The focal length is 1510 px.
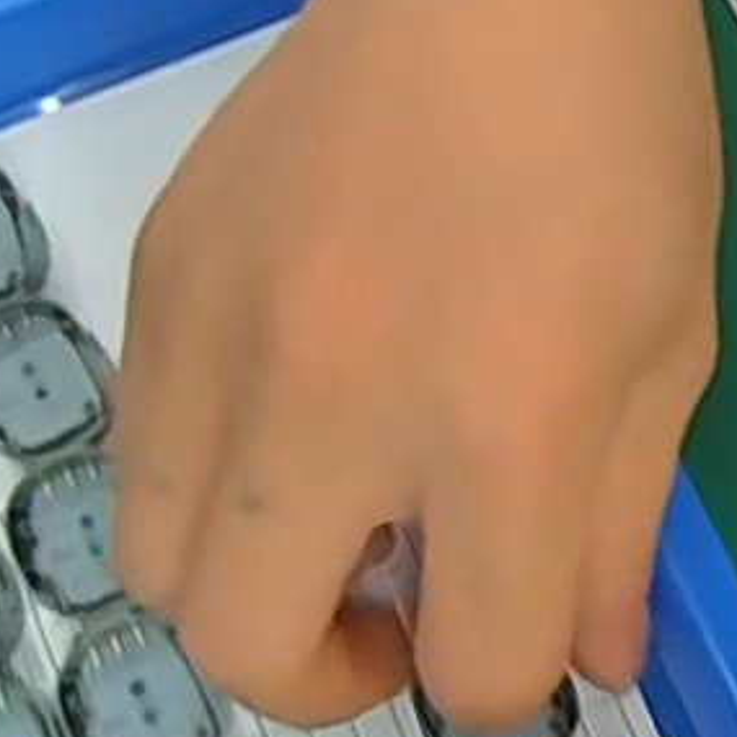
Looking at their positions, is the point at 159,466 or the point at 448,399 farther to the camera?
the point at 159,466

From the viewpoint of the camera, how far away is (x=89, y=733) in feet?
0.82

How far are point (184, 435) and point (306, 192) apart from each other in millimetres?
38

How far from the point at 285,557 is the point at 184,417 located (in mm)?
26

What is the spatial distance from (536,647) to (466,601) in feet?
0.04

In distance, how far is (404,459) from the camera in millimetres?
190

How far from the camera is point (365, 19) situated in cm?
20.7

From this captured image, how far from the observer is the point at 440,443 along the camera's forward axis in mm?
187

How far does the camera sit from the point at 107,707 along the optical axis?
0.25 meters

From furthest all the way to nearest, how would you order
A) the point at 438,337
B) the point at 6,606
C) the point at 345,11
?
the point at 6,606
the point at 345,11
the point at 438,337

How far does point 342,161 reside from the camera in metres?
0.20

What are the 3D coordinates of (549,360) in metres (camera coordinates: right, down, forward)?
(0.022, -0.001, 0.184)

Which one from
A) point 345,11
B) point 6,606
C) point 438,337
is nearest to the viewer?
point 438,337

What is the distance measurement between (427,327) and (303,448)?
0.074ft

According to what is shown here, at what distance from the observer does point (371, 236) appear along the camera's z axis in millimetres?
188

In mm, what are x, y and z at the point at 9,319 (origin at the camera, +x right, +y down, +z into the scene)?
(-63, -9, 269)

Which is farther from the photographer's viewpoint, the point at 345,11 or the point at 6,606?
the point at 6,606

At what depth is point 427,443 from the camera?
0.616ft

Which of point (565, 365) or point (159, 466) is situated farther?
point (159, 466)

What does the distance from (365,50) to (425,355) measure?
0.05m

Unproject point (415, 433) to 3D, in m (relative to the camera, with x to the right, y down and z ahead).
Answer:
(0.006, 0.008, 0.188)

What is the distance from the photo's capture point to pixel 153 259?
22.3 centimetres

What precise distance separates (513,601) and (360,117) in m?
0.07
